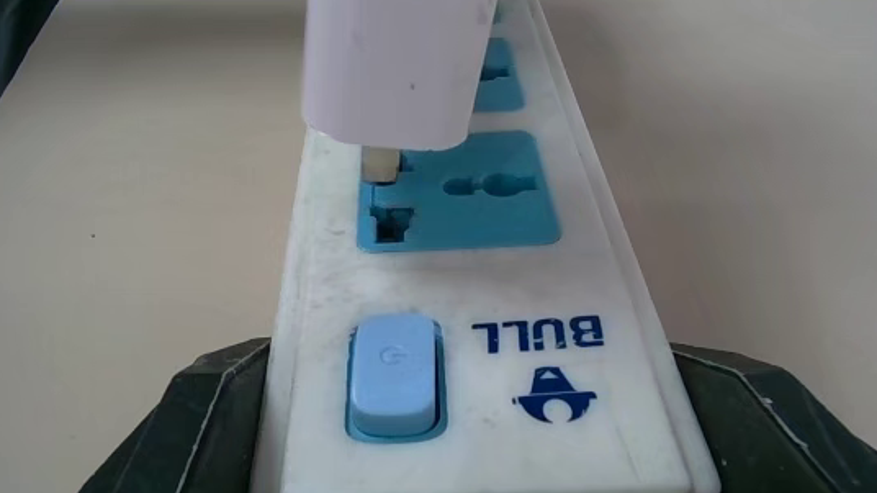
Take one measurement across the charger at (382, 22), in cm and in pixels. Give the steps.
Actual span ≈ 2.3 cm
Opposite edges: (306, 18), (490, 30)
Span in the image = √((490 - 306)² + (30 - 18)²) = 184 px
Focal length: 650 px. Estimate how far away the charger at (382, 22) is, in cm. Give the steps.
Depth = focal length · actual span / span in the image = 650 · 2.3 / 184 = 8.1 cm
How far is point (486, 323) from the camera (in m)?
0.09
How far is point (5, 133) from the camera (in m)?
0.20
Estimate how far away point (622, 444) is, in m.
0.07
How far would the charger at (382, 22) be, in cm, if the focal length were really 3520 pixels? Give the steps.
Depth = focal length · actual span / span in the image = 3520 · 2.3 / 184 = 44.0 cm
